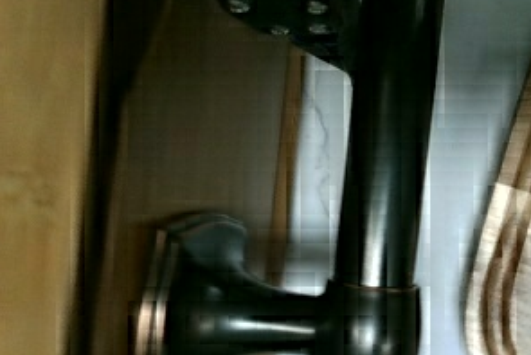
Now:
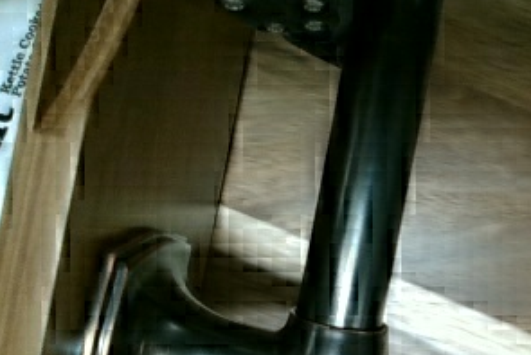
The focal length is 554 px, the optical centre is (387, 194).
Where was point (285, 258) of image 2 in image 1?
out of view
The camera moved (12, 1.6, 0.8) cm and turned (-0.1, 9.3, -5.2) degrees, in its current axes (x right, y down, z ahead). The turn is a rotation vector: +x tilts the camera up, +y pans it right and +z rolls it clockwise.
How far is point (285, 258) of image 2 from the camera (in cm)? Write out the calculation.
Match in image 1: out of view, so can't triangulate
Estimated depth ≈ 19.8 cm
